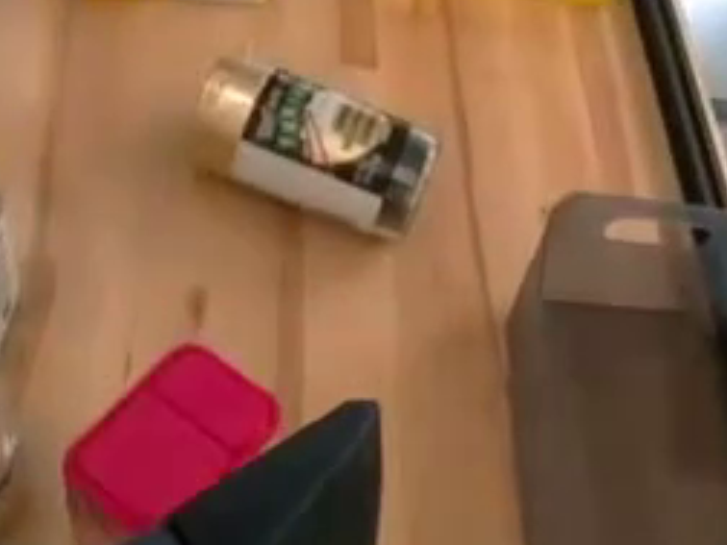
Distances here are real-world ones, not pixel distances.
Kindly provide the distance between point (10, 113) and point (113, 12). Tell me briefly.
Going straight from point (10, 113) to point (113, 12) covers 8.7 centimetres.
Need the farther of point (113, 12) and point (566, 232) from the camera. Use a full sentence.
Looking at point (113, 12) and point (566, 232), the one further back is point (113, 12).
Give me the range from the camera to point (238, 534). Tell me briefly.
The camera depth at point (238, 534) is 7.3 centimetres.
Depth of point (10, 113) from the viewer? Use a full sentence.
From the viewpoint of this photo, point (10, 113) is 48.5 centimetres away.
